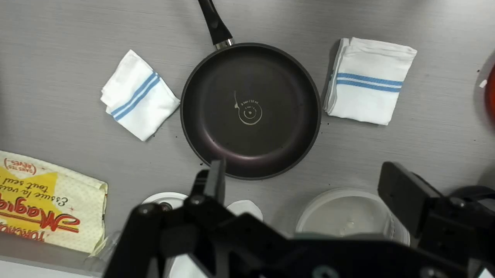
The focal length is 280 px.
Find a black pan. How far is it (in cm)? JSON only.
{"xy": [251, 114], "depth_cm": 67.1}
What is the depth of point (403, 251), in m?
0.092
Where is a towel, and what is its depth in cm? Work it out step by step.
Location: (372, 64)
Opposite edges: (359, 120), (379, 41)
Size in the image = √((379 - 359)² + (120 - 41)²) = 81 px
True size ≈ 17.0 cm
Depth = focal length × true size / size in the image = 280 × 17.0 / 81 = 58.8 cm
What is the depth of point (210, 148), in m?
0.685
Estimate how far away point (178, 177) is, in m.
0.755
